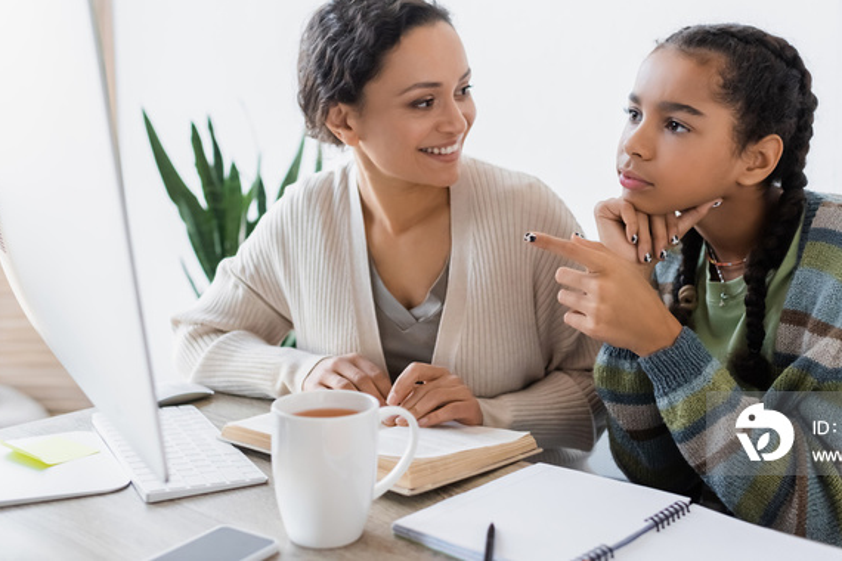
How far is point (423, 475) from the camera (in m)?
0.927
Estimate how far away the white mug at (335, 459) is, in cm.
71.1
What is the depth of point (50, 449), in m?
0.959
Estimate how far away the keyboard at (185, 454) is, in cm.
91.8
